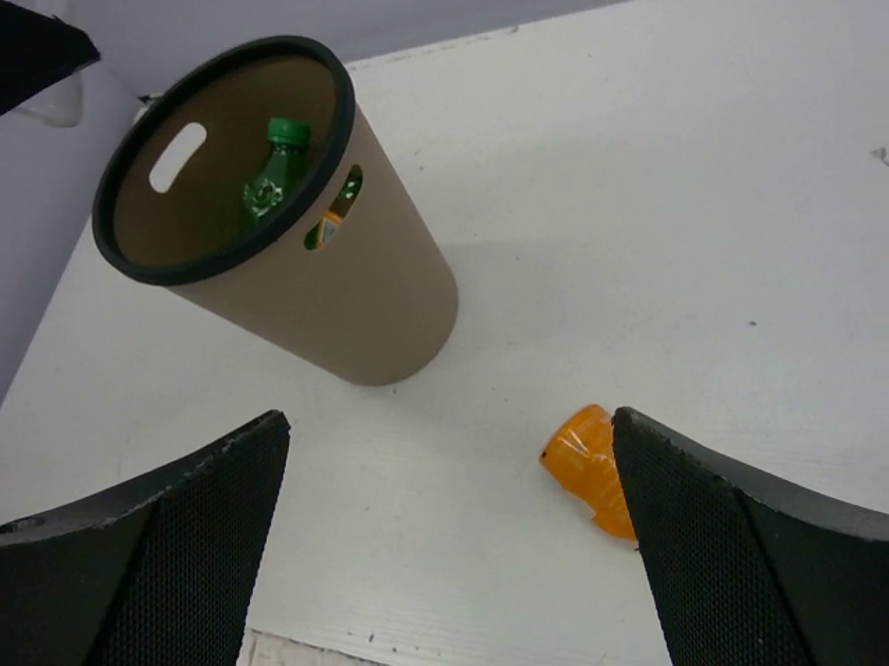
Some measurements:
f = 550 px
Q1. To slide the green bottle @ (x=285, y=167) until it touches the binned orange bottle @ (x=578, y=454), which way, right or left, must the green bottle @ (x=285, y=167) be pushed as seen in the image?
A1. Right.

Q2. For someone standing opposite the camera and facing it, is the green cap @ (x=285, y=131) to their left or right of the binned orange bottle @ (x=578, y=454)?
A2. Right.

